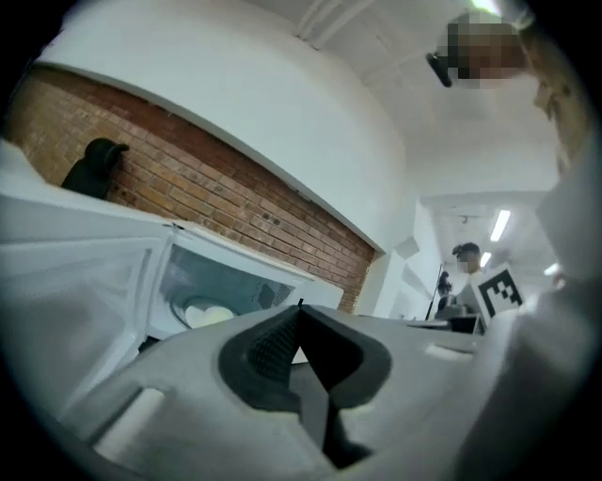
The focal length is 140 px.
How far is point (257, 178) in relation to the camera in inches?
29.18

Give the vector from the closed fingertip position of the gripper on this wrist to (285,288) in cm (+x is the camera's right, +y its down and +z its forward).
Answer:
(-5.0, 8.1, 25.9)

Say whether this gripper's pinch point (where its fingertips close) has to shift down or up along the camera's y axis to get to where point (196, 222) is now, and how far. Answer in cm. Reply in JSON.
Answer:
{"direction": "up", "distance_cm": 13.8}

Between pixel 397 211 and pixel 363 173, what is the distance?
0.695 metres

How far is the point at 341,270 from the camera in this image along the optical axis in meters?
1.150

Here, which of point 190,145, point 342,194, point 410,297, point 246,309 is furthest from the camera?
point 410,297

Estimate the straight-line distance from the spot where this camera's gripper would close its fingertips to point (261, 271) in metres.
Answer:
0.204

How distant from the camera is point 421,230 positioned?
52.94 inches

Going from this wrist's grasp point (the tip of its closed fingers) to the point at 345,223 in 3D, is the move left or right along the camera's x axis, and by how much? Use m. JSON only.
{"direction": "right", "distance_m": 0.318}

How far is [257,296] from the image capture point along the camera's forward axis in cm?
48.7

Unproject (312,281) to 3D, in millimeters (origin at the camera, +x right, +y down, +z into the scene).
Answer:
(31, 112, 367)

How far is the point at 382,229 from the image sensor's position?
1205mm

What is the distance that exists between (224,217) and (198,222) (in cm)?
13.0

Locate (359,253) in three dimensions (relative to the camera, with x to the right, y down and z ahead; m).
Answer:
(0.545, 0.130, 1.260)

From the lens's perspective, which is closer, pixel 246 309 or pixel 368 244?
pixel 246 309

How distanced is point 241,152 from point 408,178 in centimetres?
187.0

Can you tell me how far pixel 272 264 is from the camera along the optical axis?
303mm

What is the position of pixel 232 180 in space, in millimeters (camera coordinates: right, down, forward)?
(-361, -310, 678)

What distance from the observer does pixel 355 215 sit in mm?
982

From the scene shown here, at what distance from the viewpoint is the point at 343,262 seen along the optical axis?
1.154 meters

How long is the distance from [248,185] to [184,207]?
0.348 metres

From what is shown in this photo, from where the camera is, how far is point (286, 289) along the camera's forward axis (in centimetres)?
36.5

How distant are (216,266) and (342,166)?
3.081ft

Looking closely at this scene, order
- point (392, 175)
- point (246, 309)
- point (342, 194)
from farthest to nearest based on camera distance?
point (392, 175) → point (342, 194) → point (246, 309)

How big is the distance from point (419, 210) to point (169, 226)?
192.6 cm

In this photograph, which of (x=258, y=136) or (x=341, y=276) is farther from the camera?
(x=341, y=276)

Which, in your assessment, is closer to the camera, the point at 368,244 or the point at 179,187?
the point at 179,187
